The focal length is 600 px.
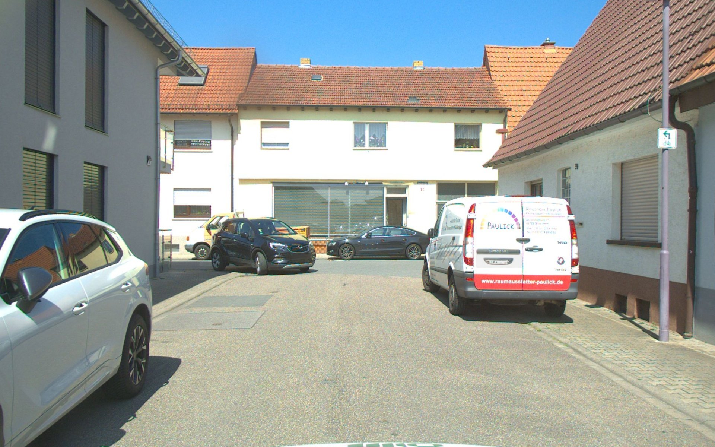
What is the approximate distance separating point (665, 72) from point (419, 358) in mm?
5778

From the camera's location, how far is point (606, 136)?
11.0 metres

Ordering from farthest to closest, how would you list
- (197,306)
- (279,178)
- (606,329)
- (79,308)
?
(279,178), (197,306), (606,329), (79,308)

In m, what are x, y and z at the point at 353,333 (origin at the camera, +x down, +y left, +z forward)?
(1.44, 0.12, 7.98)

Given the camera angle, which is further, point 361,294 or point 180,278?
point 180,278

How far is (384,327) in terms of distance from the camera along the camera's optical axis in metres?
8.65

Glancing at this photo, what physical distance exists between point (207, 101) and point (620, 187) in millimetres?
21460

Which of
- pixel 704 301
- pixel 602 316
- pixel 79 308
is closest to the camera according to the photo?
pixel 79 308

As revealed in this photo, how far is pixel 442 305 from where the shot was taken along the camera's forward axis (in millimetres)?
10940

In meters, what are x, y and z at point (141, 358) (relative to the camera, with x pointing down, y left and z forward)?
(1.20, 2.01, 5.46)

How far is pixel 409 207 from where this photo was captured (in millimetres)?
28089

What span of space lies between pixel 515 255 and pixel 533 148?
17.9 feet

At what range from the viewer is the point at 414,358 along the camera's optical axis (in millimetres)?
6715

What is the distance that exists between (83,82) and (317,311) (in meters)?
6.22

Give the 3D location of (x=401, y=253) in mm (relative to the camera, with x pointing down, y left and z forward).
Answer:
(1355, -1585, 25218)

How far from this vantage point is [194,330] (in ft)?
28.0

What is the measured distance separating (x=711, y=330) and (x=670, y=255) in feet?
4.46

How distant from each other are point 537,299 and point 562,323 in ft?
1.63

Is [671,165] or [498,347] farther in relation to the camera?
[671,165]

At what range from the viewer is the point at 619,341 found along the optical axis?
25.7ft

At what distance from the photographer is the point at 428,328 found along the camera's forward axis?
28.3ft

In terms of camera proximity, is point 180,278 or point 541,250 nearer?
point 541,250

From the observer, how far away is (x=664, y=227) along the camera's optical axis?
9043mm
